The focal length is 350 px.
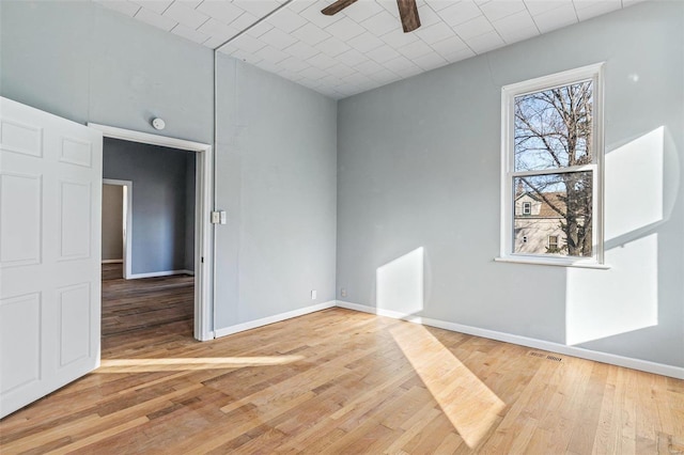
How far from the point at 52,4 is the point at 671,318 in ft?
18.9

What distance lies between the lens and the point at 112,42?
127 inches

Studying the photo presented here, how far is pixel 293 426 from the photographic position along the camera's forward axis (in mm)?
2223

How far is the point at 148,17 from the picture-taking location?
131 inches

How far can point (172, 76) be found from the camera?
362 centimetres

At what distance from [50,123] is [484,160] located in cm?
404

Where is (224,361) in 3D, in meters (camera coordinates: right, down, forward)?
(-1.10, 1.26, 3.27)

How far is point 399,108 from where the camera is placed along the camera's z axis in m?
4.75

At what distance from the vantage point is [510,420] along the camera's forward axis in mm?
2309

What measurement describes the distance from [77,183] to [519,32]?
4333 millimetres

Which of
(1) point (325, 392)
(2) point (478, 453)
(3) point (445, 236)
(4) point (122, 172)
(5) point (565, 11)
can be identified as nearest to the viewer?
(2) point (478, 453)

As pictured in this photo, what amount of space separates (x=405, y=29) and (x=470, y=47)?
4.87 feet

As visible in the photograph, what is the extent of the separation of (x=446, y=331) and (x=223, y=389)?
2651 millimetres

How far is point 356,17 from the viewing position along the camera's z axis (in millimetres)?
3301

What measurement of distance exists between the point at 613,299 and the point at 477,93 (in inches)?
100

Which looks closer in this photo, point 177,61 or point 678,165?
point 678,165

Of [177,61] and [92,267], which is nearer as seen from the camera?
[92,267]

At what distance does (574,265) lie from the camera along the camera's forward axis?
340 cm

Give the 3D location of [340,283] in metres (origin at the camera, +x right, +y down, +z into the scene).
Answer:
(-0.03, 0.88, 5.50)

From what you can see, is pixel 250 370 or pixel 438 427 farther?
pixel 250 370

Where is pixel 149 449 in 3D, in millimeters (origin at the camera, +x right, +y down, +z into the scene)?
(-1095, 1259, 1979)

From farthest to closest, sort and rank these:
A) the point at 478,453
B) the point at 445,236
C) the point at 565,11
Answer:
the point at 445,236 > the point at 565,11 > the point at 478,453

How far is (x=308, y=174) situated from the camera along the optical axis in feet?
16.6
